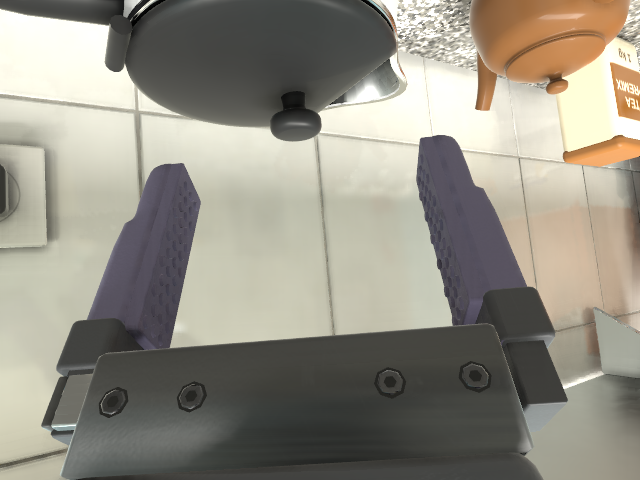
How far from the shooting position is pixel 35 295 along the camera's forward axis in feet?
1.153

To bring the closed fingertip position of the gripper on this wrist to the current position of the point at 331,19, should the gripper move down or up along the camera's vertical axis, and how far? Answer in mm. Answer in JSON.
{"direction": "up", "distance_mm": 56}

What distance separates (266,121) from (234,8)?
9.1cm

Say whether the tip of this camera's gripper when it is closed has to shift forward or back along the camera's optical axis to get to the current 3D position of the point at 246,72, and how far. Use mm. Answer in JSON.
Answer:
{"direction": "forward", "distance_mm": 42}

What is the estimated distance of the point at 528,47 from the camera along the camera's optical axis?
386 millimetres

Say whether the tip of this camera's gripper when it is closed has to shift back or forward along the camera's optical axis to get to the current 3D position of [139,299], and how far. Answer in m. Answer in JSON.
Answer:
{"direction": "back", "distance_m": 0.035}

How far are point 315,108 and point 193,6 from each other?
0.091 metres

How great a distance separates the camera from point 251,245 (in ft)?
1.492

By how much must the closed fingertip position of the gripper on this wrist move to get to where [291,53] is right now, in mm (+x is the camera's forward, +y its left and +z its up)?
(33, 6, 51)

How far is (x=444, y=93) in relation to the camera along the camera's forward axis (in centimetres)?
64.7

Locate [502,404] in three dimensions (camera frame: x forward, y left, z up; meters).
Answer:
(0.061, -0.027, -0.024)

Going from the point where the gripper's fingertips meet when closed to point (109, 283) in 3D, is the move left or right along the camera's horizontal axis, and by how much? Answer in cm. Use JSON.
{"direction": "left", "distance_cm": 4.3}

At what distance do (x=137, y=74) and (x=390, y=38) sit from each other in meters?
0.105

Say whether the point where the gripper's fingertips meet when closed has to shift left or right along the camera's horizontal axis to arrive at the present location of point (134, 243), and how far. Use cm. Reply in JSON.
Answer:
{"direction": "left", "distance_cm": 4.1}

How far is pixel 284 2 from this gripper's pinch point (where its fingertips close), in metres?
0.058

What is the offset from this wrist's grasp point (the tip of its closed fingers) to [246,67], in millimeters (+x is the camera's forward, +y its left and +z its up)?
(39, 24, 48)

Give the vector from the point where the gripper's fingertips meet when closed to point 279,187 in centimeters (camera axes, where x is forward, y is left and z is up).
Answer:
(35.2, 4.1, 3.9)

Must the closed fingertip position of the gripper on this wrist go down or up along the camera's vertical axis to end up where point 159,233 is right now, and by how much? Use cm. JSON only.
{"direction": "down", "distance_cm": 2.0}

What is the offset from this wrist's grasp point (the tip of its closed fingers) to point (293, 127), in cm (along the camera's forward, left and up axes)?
(5.7, 0.7, 2.9)

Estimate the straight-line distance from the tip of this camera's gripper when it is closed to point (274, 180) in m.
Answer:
0.356
